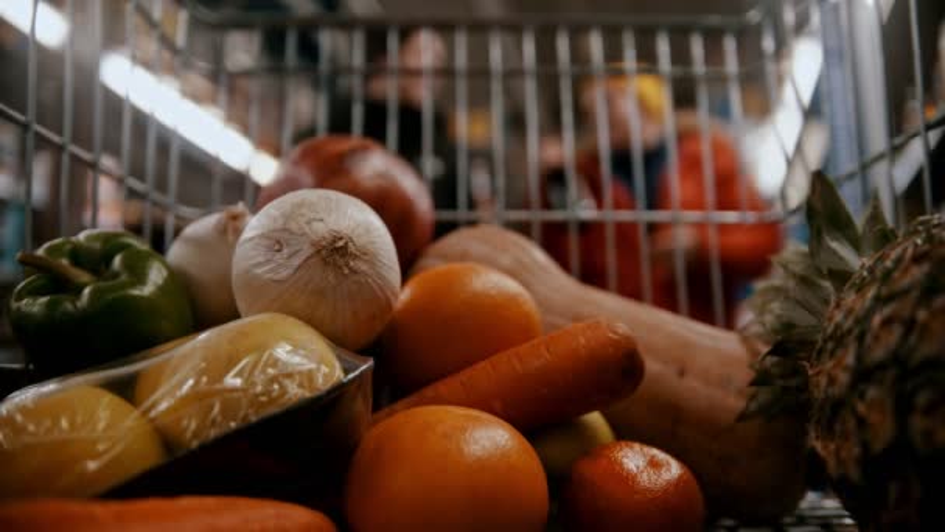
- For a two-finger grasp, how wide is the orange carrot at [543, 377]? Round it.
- Around 4 cm
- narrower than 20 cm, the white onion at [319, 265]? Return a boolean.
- True
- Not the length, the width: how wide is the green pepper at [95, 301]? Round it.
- Around 9 cm
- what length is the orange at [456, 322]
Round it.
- Around 8 cm
